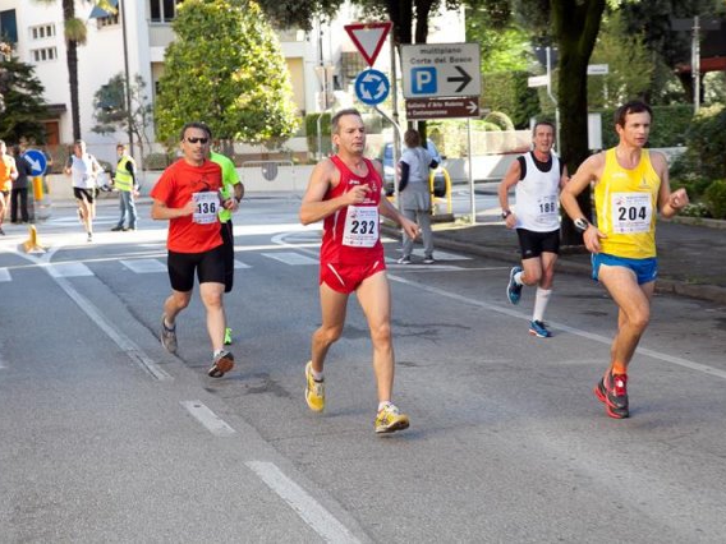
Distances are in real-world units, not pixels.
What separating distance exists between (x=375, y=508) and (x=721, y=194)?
55.9 ft

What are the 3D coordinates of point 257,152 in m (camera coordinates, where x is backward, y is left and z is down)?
(-58.69, 4.59, -5.21)

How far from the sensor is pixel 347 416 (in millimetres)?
8250

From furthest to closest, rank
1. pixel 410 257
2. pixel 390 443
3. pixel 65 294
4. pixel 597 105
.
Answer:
1. pixel 597 105
2. pixel 410 257
3. pixel 65 294
4. pixel 390 443

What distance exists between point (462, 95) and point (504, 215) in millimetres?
12327

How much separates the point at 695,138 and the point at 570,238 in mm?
7010

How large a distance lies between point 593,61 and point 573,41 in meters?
31.9

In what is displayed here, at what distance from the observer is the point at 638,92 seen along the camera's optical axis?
50.6m

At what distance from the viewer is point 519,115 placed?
200 ft

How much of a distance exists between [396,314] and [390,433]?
5.71 m

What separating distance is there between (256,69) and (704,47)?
733 inches

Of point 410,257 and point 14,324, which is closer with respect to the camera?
point 14,324

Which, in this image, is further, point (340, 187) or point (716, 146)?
point (716, 146)

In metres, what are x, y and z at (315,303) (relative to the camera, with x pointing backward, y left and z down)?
(-14.31, 0.51, 0.33)

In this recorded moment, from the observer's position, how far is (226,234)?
10.8 m

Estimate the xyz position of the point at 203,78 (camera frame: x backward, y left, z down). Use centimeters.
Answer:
(-5266, 622, -757)

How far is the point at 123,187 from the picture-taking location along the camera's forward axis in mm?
27375

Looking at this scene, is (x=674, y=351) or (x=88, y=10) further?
(x=88, y=10)

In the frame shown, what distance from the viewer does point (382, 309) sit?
7609mm

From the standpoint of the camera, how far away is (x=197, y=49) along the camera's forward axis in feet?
173

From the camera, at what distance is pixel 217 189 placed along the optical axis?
10.1 m

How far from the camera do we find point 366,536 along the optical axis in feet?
18.4

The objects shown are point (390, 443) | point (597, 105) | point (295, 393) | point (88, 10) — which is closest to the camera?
point (390, 443)
